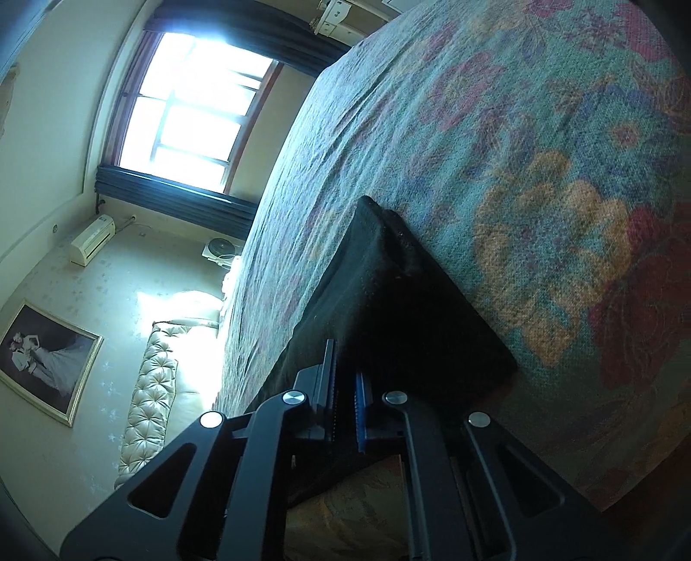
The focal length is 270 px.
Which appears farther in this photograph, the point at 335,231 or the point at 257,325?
the point at 257,325

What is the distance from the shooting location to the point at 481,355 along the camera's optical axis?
9.2 centimetres

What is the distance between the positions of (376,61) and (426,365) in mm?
472

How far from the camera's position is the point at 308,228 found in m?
0.371

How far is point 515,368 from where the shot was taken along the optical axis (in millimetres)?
82

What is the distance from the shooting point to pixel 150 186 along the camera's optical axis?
2389 millimetres

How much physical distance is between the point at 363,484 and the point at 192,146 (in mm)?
3573

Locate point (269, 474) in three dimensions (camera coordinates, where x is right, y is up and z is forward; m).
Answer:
(-0.017, -0.043, 0.045)

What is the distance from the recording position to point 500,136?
0.352ft

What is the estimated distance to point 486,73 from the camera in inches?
4.64

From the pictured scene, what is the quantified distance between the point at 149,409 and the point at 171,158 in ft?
9.510

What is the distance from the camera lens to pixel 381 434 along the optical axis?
6.3 centimetres

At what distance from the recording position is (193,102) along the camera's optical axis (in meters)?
2.263

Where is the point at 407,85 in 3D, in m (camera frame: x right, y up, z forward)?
(0.062, 0.200, 0.215)

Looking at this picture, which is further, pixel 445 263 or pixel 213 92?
pixel 213 92

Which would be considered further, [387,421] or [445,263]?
[445,263]

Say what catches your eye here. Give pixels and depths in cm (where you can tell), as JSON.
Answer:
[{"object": "bright window", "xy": [190, 112]}, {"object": "pants", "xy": [389, 294], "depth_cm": 11.9}, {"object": "bedspread", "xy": [518, 130], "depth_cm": 9.5}, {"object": "tufted headboard", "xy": [147, 401], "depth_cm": 117.5}]

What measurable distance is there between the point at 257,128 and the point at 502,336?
3.299 metres
